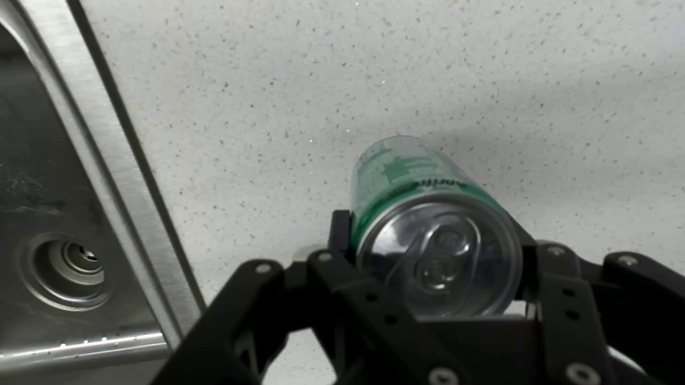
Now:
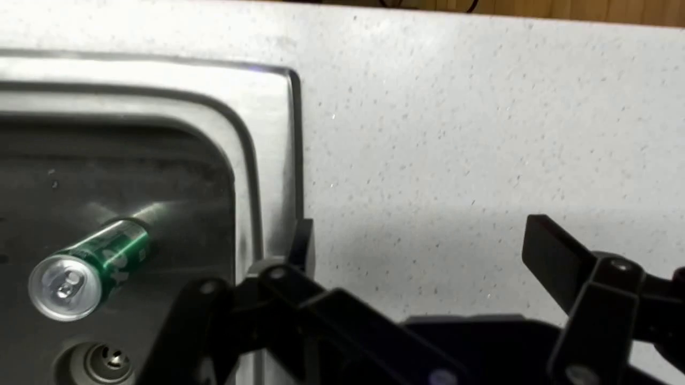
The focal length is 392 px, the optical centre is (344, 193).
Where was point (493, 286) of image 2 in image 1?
[355, 107]
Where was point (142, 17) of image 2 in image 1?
out of view
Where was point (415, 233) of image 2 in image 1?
[244, 58]
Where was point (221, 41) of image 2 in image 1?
out of view
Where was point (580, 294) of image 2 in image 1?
on the gripper
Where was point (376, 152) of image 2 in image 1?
out of view
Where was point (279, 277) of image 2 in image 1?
on the gripper
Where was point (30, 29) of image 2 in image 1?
out of view
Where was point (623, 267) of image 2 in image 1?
on the gripper
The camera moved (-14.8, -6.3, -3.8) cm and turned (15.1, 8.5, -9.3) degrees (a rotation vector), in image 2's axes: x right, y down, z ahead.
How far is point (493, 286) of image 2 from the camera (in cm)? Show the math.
Same point in image 1: (355, 107)
Lens distortion: small
With the camera's turn undone = (355, 107) rotated by (-15.1, -8.5, 9.3) degrees = (302, 209)
Parallax in x = 302 − 493 = -191 px
Pixels from centre = 302 − 344 = -42 px
Depth = (focal length × move right − pixels from centre × move ahead) ÷ parallax = (392 × (-14.8) − (-42) × (-3.8)) ÷ (-191) = (-5801.6 − 159.6) ÷ (-191) = -5961.2 ÷ (-191) = 31.2 cm
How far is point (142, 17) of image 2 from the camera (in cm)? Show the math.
Same point in image 1: out of view, so can't triangulate
Depth by eye ≈ 25.5 cm
